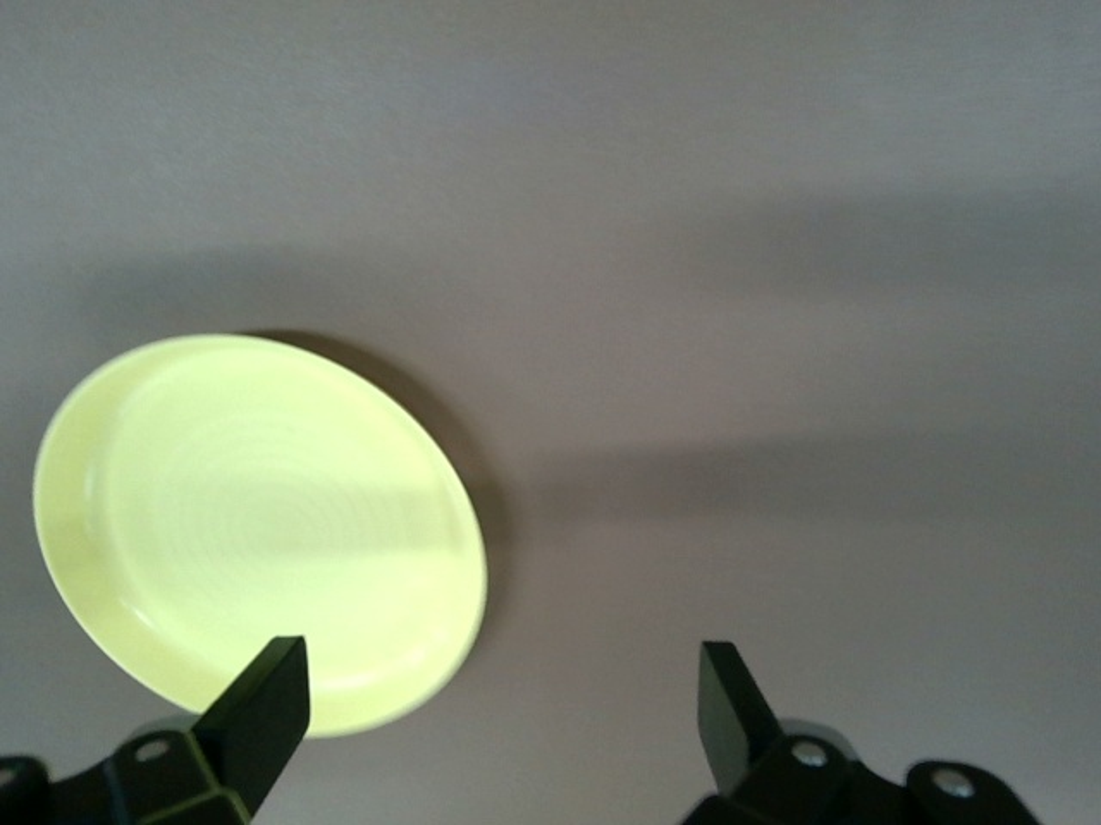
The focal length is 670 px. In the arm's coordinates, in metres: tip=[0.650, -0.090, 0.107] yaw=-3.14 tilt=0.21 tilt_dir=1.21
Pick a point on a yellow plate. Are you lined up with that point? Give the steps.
Yellow plate: pixel (238, 494)
Spot straight below the gripper: (544, 481)
Error right in the picture ≈ -0.127 m
Error up in the picture ≈ -0.006 m
Picture right, in the arm's axes = (cos(yaw), sin(yaw)) = (cos(-3.14), sin(-3.14)) = (-1.000, -0.002)
Picture up, in the arm's axes = (-sin(yaw), cos(yaw)) = (0.002, -1.000)
Move = error right · picture right + error up · picture up = -0.127 · (-1.000, -0.002) + (-0.006) · (0.002, -1.000) = (0.127, 0.006) m
New position = tip + move = (0.650, -0.090) + (0.127, 0.006) = (0.777, -0.084) m
Length of the move = √(0.127² + 0.006²) = 0.127 m
Lined up (within 0.02 m)? 0.127 ≥ 0.02, so no
